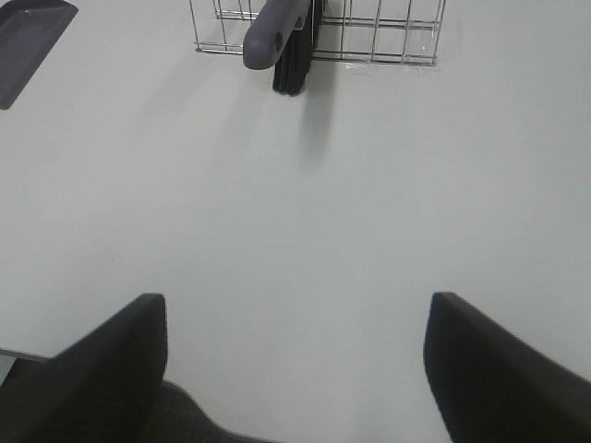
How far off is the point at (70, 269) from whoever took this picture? 399 mm
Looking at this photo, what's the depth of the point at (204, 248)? 407 mm
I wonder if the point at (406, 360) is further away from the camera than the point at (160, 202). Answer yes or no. no
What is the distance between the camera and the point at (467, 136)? 482 mm
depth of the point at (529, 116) 496 mm
